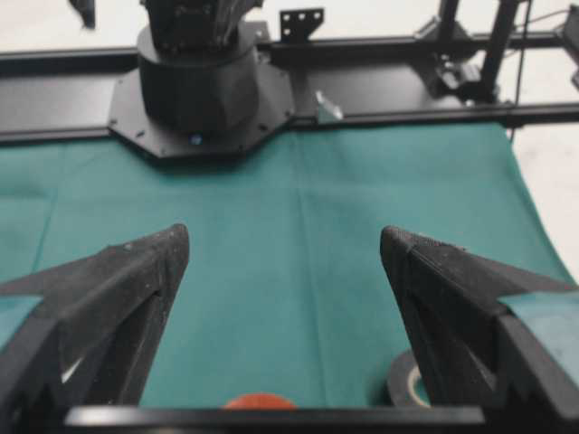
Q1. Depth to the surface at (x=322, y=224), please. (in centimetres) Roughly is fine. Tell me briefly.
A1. Roughly 55 centimetres from the viewpoint.

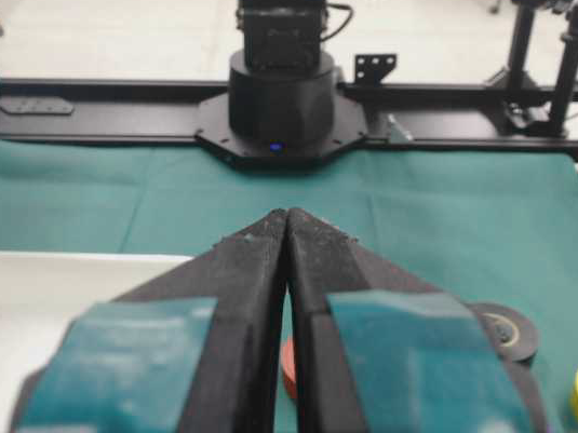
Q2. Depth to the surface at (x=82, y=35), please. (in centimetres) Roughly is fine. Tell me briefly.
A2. Roughly 331 centimetres from the viewpoint.

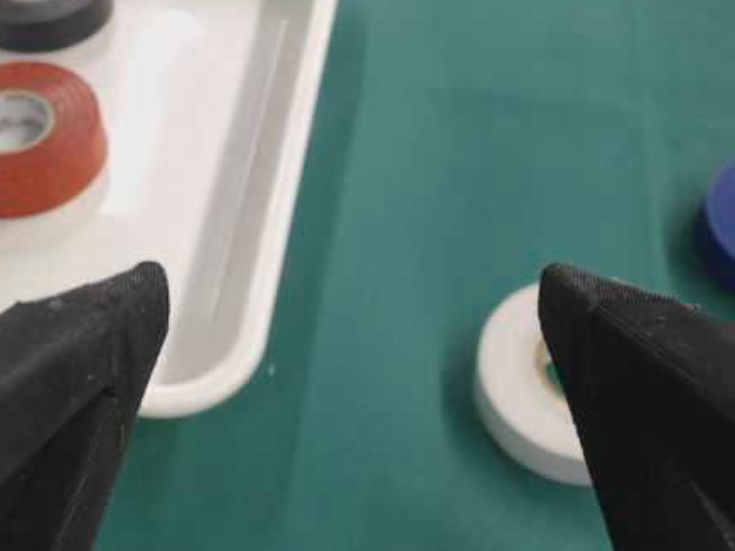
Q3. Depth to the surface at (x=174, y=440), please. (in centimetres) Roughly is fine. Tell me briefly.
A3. Roughly 38 centimetres from the viewpoint.

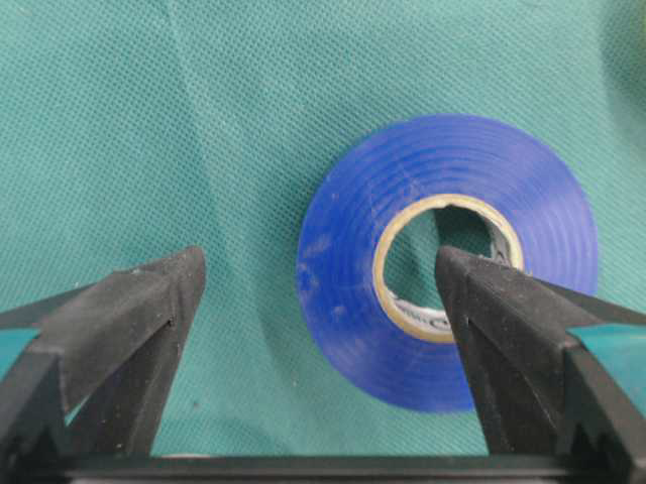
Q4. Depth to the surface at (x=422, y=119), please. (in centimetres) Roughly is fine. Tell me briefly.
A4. Roughly 15 centimetres from the viewpoint.

